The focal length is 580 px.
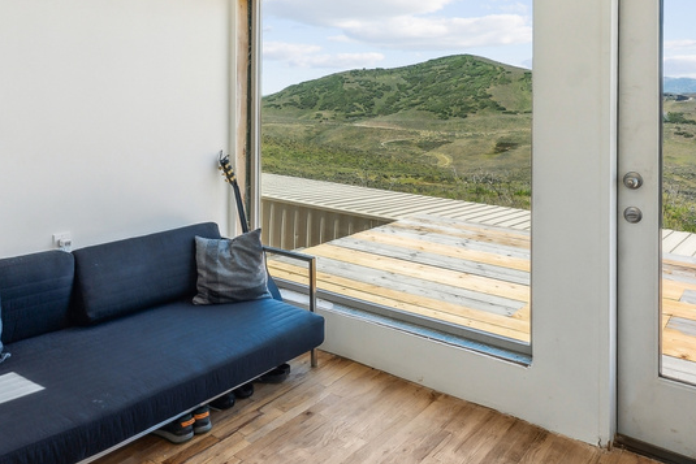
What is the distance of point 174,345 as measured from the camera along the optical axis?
2.62 m

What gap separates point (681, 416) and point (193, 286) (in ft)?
7.71

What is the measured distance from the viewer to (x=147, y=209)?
3287mm

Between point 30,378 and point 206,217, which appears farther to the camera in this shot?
point 206,217

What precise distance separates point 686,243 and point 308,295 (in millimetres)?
1941

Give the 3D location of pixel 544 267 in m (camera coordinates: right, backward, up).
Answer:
(0.86, -2.61, -0.14)

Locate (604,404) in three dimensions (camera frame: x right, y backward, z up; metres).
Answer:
(1.06, -2.54, -0.70)

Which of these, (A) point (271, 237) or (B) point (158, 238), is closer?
(B) point (158, 238)

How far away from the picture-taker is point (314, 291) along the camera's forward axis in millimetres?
3211

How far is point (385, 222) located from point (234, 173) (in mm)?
1052

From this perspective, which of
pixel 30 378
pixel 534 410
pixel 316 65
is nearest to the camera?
pixel 30 378

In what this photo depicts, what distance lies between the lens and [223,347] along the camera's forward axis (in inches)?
103

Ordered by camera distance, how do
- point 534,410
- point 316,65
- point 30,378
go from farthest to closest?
1. point 316,65
2. point 534,410
3. point 30,378

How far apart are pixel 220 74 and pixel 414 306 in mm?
1852

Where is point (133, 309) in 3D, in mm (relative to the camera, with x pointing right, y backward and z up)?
(-1073, -2950, -372)

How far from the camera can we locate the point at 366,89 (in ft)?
10.8

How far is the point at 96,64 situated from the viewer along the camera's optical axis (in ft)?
9.51

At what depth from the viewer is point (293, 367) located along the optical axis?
10.7ft

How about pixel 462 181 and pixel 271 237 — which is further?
pixel 271 237

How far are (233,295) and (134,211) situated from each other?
0.74m

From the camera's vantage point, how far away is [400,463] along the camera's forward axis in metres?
2.45

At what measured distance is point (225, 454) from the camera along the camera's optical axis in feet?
8.16

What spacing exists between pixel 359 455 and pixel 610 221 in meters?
1.40
